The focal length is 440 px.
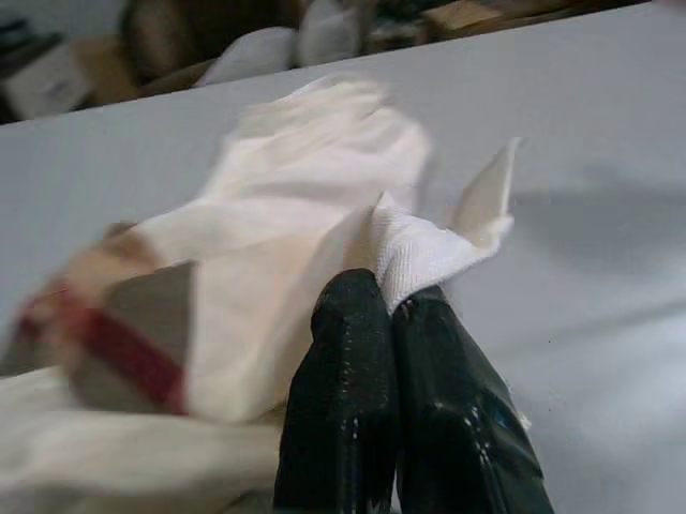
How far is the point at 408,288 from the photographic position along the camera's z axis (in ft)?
0.26

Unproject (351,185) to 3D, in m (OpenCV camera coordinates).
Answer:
(0.004, -0.052, 0.312)

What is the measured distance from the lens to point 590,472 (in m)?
0.16

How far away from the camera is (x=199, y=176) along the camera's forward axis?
37.2 cm

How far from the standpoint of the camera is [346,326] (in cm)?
6.9

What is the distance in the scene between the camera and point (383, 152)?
1.124ft

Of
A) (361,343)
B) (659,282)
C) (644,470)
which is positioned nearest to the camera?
(361,343)

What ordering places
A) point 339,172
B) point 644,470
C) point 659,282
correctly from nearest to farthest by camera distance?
point 644,470, point 659,282, point 339,172

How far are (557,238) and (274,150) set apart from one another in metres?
0.23

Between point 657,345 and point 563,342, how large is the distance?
40 mm

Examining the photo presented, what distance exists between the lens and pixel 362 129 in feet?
1.24

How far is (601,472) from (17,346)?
281mm

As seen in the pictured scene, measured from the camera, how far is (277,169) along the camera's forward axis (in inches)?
13.20

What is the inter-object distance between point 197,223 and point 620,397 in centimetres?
23.5

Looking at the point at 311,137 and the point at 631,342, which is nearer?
the point at 631,342

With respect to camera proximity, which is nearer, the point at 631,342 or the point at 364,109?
the point at 631,342

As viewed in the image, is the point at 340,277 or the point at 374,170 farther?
the point at 374,170

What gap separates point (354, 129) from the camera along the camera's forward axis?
0.38 metres

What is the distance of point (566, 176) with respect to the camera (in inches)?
11.72

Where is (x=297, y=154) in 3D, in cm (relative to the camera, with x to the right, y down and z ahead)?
(-3.8, -8.4, 35.2)

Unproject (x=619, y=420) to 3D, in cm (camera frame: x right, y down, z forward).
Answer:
(11.0, 6.5, 17.4)

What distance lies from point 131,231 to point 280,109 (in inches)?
8.85

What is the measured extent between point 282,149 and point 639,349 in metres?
0.28
